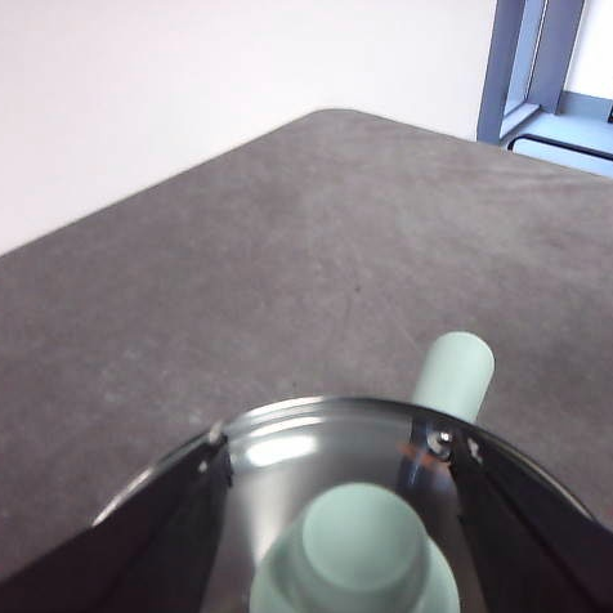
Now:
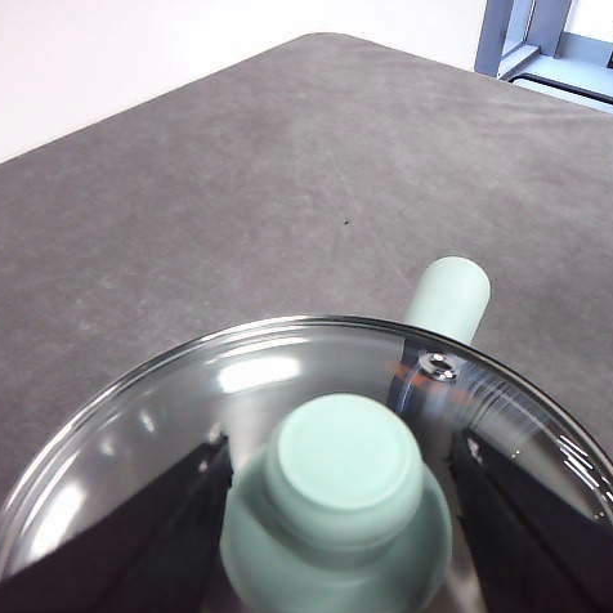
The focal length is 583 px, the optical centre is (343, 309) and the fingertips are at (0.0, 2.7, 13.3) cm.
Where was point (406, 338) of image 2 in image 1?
[414, 417]
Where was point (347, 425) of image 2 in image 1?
[361, 514]
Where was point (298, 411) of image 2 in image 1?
[318, 500]
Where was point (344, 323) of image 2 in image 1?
[356, 404]
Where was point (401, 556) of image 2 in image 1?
out of view
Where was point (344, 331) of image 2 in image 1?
[356, 412]
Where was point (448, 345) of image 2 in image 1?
[454, 424]
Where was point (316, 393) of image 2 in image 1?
[333, 477]
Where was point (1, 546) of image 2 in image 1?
out of view
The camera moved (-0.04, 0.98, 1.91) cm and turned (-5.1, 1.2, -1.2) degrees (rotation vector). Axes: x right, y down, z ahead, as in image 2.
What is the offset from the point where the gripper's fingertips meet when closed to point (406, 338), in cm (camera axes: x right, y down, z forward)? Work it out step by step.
Same point in image 1: (414, 417)
Lens distortion: small
Without the rotation = (414, 417) rotated by (5.1, -1.2, 1.2) degrees = (399, 365)
Shift in y = 365 - 338 = 27 px
Pixels from centre = 365 - 309 = 56 px
Depth = (focal length * move down - pixels from centre * move ahead) / shift = (583 * 0.98 - 56 * 1.91) / 27 = (571.34 - 106.96) / 27 = 464.38 / 27 = 17.2 cm
Right of the camera = (x - centre x) * depth / focal length = (406 - 343) * 17.2 / 583 = 1.9 cm
Down from the camera = (y - centre y) * depth / focal length = (338 - 309) * 17.2 / 583 = 0.9 cm
Offset = (right, down, depth) - fingertips = (1.9, 0.9, 17.2) - (0.0, 2.7, 13.3) = (1.9, -1.8, 3.9) cm
Would closing now pinch that exact spot? no
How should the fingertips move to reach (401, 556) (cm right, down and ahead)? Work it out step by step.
Same point in image 1: out of view, so can't triangulate
Estimated depth ≈ 11.5 cm
Right of the camera = (x - centre x) * depth / focal length = (401 - 343) * 11.5 / 583 = 1.1 cm
Down from the camera = (y - centre y) * depth / focal length = (556 - 309) * 11.5 / 583 = 4.9 cm
Offset = (right, down, depth) - fingertips = (1.1, 4.9, 11.5) - (0.0, 2.7, 13.3) = (1.1, 2.2, -1.8) cm
Would closing now pinch that exact spot? maybe
